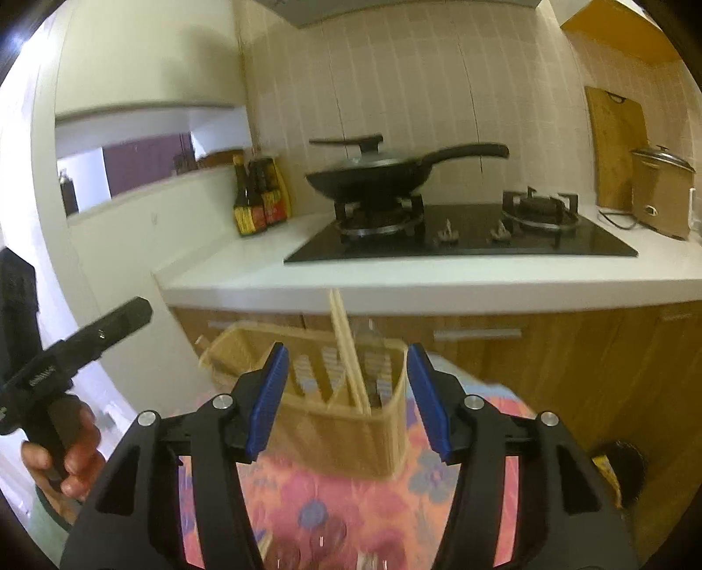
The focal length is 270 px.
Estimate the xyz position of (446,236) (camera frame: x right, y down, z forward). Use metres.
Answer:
(0.175, -0.089, 0.457)

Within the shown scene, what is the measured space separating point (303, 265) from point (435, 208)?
1.453ft

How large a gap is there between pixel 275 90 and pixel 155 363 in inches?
39.49

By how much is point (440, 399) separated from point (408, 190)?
0.554 metres

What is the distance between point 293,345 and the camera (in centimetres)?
25.8

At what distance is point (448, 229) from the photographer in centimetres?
46.4

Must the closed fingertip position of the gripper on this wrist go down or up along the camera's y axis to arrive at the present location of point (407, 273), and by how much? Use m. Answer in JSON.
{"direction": "up", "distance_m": 0.055}

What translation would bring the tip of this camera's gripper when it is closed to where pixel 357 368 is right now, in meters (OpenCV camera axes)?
(0.005, 0.030, 0.080)

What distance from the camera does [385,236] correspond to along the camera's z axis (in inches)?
22.17

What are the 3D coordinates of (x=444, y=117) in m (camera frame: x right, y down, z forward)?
(0.308, -0.547, 0.715)

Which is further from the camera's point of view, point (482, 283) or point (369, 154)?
point (369, 154)

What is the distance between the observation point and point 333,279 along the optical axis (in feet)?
1.381

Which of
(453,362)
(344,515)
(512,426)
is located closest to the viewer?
(512,426)

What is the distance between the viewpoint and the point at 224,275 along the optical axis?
54.1cm

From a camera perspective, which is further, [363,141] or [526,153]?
[526,153]

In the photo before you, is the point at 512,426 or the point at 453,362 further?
the point at 453,362

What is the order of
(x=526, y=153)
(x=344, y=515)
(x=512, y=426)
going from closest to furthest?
(x=512, y=426)
(x=344, y=515)
(x=526, y=153)

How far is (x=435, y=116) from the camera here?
2.367ft

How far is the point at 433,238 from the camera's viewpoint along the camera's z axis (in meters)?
0.505

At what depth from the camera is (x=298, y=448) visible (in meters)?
0.232

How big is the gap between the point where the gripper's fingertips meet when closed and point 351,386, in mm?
87

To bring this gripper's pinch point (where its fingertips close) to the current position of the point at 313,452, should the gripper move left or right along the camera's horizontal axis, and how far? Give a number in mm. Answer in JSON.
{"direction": "left", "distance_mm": 37}

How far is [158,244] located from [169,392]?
15.41 inches

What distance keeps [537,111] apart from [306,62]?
2.711 feet

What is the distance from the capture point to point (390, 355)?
0.206 m

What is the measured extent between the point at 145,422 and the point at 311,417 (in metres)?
0.141

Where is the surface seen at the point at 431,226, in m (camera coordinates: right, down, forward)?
(0.182, -0.131, 0.571)
